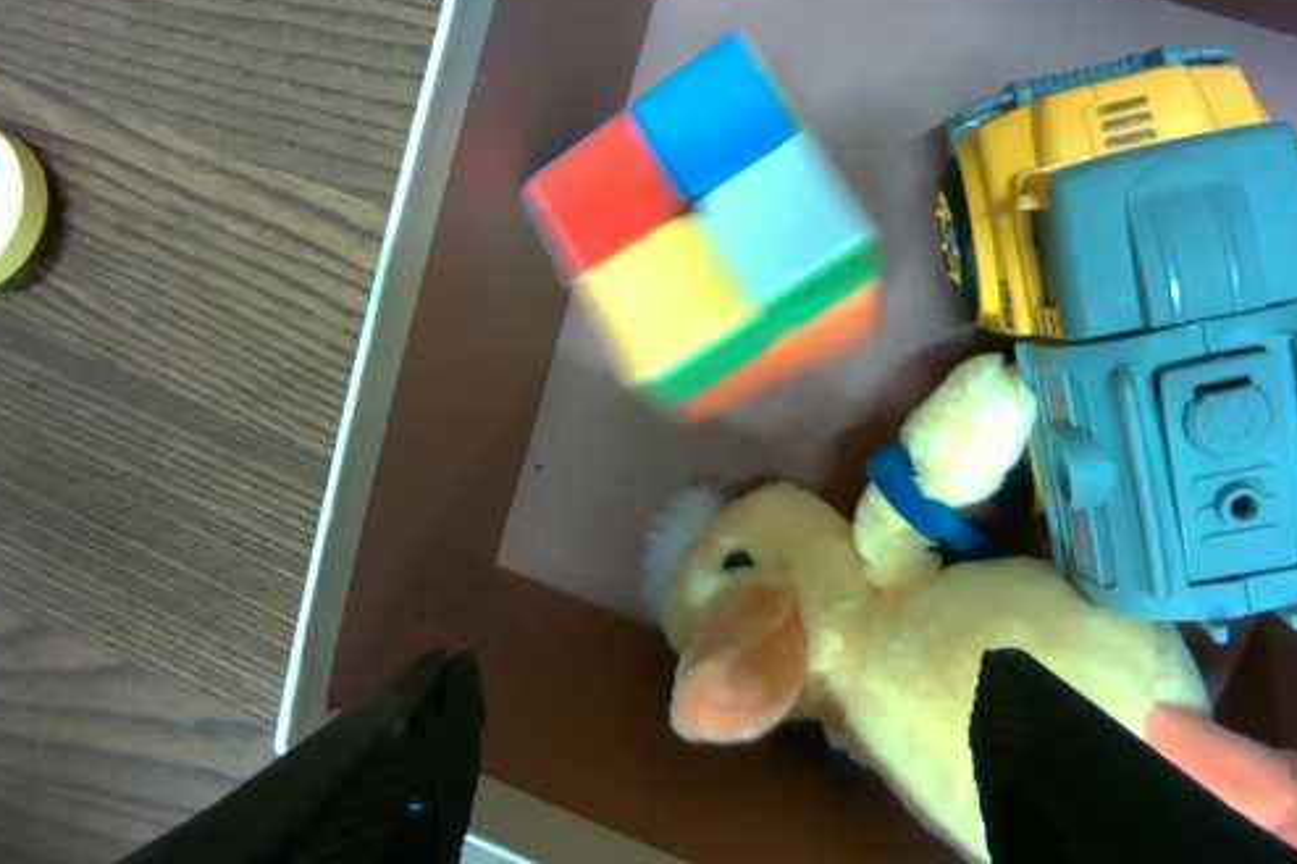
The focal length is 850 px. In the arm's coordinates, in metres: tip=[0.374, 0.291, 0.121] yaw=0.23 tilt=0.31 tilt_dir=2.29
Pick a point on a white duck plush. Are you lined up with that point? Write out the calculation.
White duck plush: at (820, 623)
Going straight down, the gripper lands at: (785, 447)
Gap right in the picture ≈ 0.011 m
Gap up in the picture ≈ -0.024 m
Picture right, in the arm's axes = (cos(yaw), sin(yaw)) = (cos(0.23), sin(0.23)) = (0.974, 0.228)
Picture up, in the arm's axes = (-sin(yaw), cos(yaw)) = (-0.228, 0.974)
Move = gap right × picture right + gap up × picture up = 0.011 × (0.974, 0.228) + (-0.024) × (-0.228, 0.974) = (0.016, -0.021) m
New position = tip + move = (0.374, 0.291) + (0.016, -0.021) = (0.390, 0.270) m
Distance to move = √(0.016² + (-0.021)²) = 0.026 m
Lined up (within 0.02 m)? 0.026 ≥ 0.02, so no
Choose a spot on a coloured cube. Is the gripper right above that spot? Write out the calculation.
Coloured cube: at (699, 216)
Going straight down, the gripper lands at: (785, 447)
Gap right in the picture ≈ -0.014 m
Gap up in the picture ≈ 0.056 m
Picture right, in the arm's axes = (cos(yaw), sin(yaw)) = (cos(0.23), sin(0.23)) = (0.974, 0.228)
Picture up, in the arm's axes = (-sin(yaw), cos(yaw)) = (-0.228, 0.974)
Move = gap right × picture right + gap up × picture up = -0.014 × (0.974, 0.228) + 0.056 × (-0.228, 0.974) = (-0.026, 0.051) m
New position = tip + move = (0.374, 0.291) + (-0.026, 0.051) = (0.348, 0.342) m
Distance to move = √((-0.026)² + 0.051²) = 0.057 m
Lined up (within 0.02 m)? 0.057 ≥ 0.02, so no
